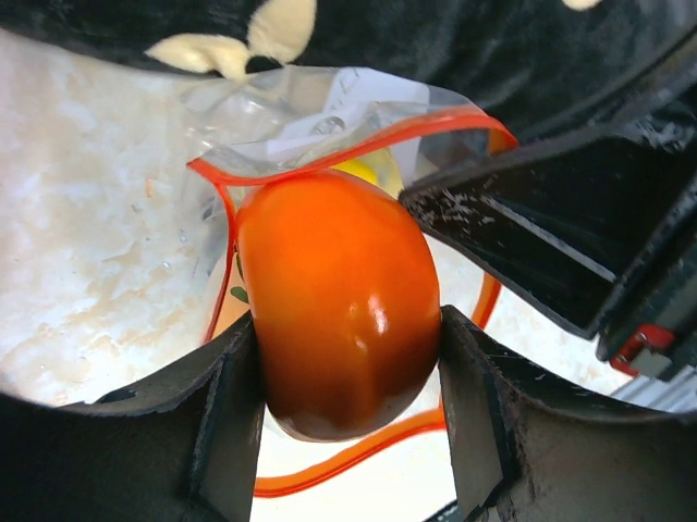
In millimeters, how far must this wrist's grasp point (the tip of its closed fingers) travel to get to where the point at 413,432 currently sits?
297

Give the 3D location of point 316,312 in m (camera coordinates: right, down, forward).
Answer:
(-0.009, 0.013, 0.107)

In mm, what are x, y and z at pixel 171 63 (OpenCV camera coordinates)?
(-135, -147, 312)

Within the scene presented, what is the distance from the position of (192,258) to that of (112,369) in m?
0.10

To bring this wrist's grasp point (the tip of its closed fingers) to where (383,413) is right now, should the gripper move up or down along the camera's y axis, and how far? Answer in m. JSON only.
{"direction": "down", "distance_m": 0.023}

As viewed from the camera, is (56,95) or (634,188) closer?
(634,188)

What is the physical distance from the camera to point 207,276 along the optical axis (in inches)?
13.18

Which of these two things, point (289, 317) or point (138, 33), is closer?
point (289, 317)

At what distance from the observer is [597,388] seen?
0.54 metres

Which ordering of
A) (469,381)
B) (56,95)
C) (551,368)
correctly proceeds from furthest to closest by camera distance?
(551,368), (56,95), (469,381)

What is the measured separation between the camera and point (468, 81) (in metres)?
0.32

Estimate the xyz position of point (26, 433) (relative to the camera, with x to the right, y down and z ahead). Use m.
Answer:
(-0.032, 0.017, 0.041)

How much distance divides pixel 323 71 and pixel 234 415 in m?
0.29

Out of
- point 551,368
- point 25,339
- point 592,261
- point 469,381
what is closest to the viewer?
point 469,381

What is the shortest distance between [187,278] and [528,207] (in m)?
0.27

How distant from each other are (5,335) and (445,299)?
14.30 inches

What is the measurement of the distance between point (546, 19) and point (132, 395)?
0.34 m

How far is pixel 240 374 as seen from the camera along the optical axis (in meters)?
0.10

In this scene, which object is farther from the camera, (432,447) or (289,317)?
(432,447)

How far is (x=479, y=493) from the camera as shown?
0.303ft

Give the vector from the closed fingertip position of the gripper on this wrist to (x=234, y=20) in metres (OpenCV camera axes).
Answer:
(-0.082, -0.184, 0.138)

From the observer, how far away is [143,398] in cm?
7.1

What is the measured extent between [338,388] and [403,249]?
41 mm

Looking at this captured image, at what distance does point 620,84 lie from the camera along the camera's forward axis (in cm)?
11.4

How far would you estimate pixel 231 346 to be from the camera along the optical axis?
105 millimetres

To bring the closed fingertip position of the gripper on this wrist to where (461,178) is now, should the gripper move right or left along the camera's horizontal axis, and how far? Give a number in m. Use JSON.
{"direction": "right", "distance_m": 0.034}

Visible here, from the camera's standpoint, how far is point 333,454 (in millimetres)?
366
